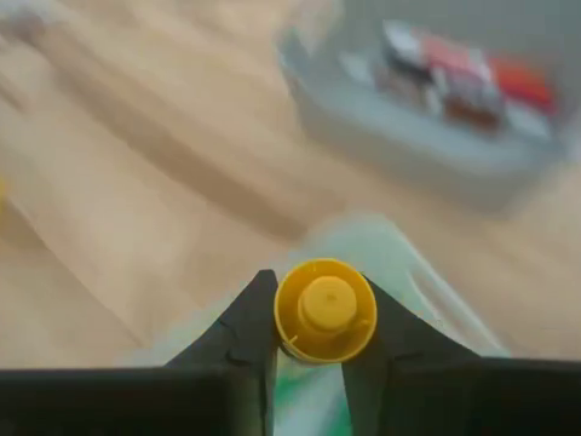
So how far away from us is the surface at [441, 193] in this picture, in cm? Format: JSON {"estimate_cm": 29.4}
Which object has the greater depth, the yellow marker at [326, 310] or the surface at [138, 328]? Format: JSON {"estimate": "surface at [138, 328]"}
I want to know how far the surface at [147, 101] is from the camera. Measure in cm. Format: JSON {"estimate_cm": 37.0}
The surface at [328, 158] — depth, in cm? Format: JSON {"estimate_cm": 31.9}
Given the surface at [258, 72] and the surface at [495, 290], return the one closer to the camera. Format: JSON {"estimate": "surface at [495, 290]"}
